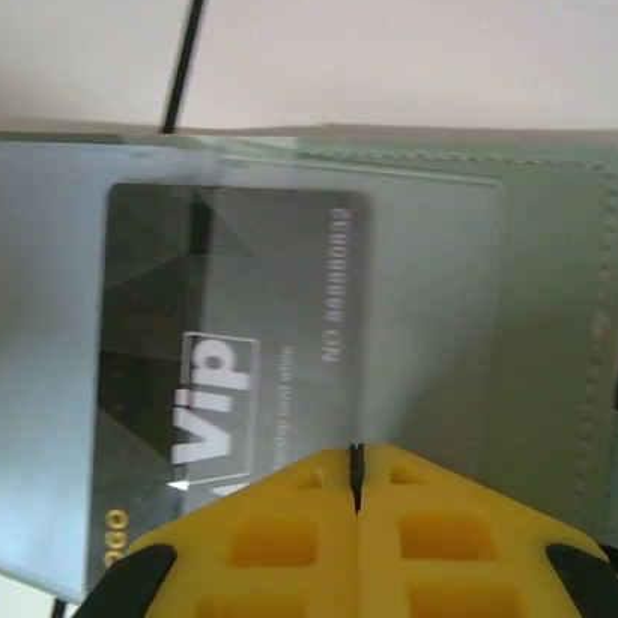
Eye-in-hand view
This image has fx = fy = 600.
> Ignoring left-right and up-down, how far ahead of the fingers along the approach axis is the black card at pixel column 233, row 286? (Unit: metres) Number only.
0.030
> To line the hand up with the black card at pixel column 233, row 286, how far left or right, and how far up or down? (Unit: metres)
0.023 to the left; 0.019 up
